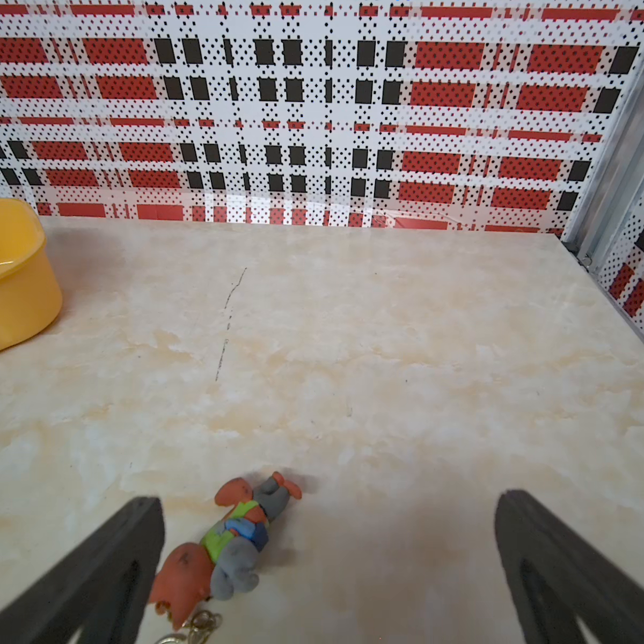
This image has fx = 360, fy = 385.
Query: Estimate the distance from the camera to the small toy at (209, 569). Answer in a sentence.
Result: The distance from the camera to the small toy at (209, 569) is 16.6 cm.
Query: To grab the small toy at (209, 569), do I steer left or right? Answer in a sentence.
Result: To reach the small toy at (209, 569), the hand has to go left.
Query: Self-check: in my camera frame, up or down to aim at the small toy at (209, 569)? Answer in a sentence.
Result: In the gripper's camera frame, the direction toward the small toy at (209, 569) is down.
